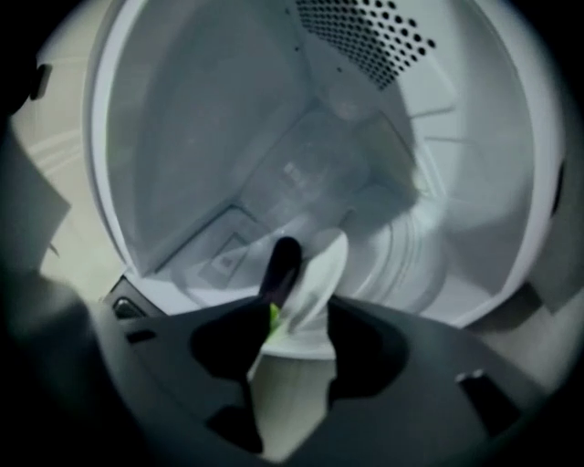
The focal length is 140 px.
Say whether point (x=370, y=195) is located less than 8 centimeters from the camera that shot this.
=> No.
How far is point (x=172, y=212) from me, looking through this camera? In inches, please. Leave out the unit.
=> 5.7
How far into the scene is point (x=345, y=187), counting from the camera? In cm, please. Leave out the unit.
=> 25.2
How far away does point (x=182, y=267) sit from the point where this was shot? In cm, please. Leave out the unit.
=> 17.5
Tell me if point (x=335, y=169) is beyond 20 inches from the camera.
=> No.
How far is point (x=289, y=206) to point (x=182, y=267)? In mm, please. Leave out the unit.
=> 238
